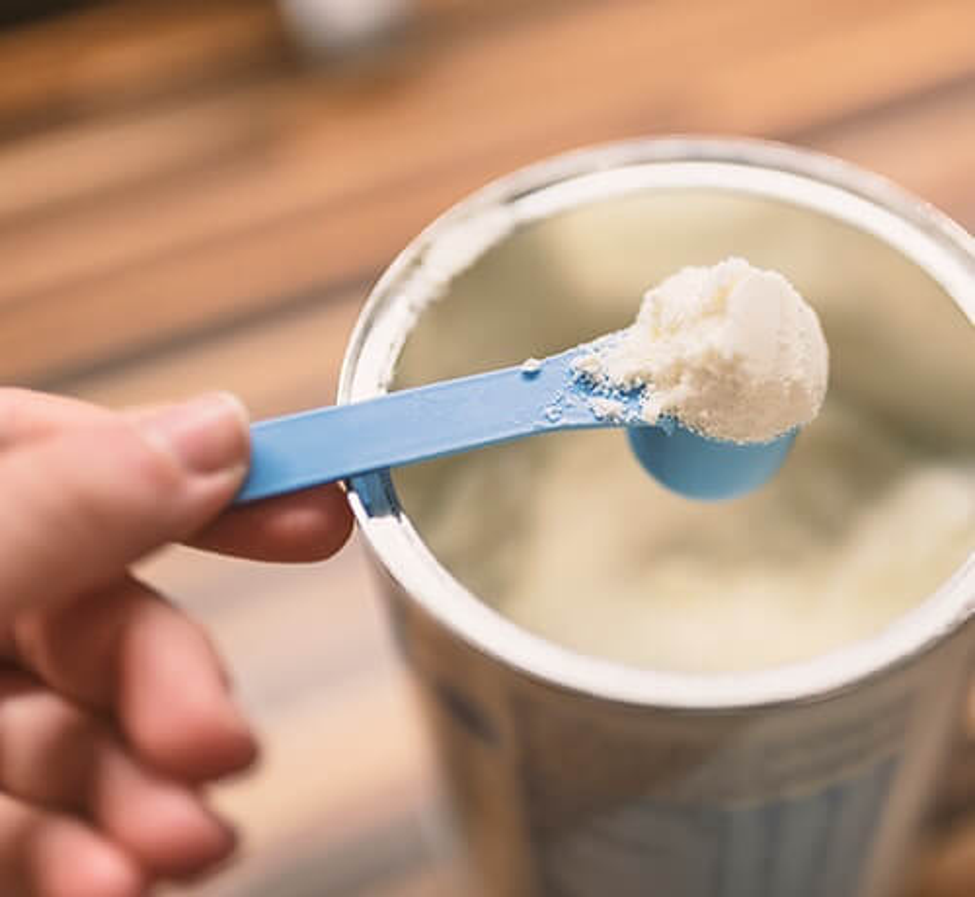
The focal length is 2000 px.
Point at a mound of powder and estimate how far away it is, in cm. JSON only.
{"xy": [720, 353], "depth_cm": 33.5}
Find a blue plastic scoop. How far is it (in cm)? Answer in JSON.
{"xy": [490, 426], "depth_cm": 34.3}
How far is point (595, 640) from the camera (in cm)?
40.5
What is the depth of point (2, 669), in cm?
40.2
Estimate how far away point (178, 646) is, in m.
0.363
